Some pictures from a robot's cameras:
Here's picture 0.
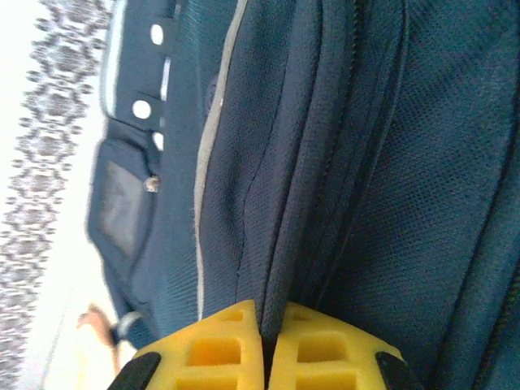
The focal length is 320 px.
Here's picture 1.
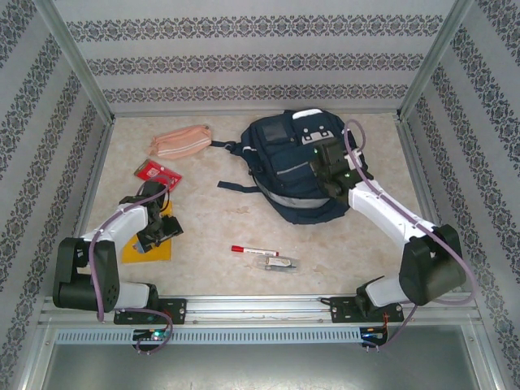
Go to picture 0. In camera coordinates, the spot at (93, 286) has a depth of 502 mm.
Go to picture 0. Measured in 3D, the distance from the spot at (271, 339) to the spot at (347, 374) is 18 mm.
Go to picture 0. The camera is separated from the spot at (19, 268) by 504 mm.
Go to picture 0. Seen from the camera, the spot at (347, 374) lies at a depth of 58 mm.
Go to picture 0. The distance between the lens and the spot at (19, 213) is 452 mm.
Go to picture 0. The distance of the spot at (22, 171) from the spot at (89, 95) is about 136 mm.
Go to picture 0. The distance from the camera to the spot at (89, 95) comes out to 418 mm.
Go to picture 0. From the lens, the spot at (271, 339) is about 69 mm away.
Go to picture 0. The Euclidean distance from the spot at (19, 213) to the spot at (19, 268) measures 111 mm.
